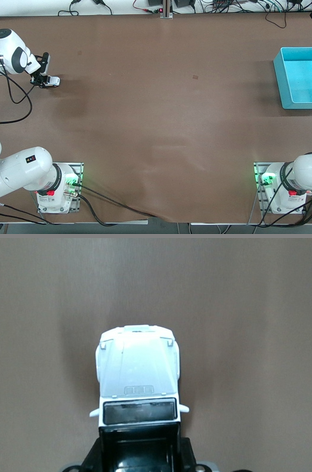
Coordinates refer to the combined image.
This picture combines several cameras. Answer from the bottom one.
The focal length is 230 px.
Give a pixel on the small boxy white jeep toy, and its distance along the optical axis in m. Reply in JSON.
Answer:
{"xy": [138, 375], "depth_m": 0.132}

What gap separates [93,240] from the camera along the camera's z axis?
153 mm

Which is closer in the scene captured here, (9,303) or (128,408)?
(128,408)

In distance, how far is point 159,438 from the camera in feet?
0.41

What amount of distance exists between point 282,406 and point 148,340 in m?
0.12

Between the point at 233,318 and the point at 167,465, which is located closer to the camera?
the point at 167,465

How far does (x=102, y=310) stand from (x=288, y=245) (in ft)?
0.45

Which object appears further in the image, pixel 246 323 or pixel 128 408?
pixel 246 323

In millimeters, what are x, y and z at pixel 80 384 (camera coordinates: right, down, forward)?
(-53, 21, 163)

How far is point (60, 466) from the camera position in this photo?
16.8cm

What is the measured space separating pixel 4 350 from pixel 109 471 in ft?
0.35

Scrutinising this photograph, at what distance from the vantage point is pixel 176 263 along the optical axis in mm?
157

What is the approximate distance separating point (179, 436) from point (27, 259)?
0.15 metres

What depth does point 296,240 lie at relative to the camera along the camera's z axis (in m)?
0.16

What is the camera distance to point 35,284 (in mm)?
154

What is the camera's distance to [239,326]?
0.16 meters

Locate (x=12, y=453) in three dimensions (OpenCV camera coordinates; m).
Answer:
(-0.104, 0.071, 0.166)

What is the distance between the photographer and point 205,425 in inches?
6.73
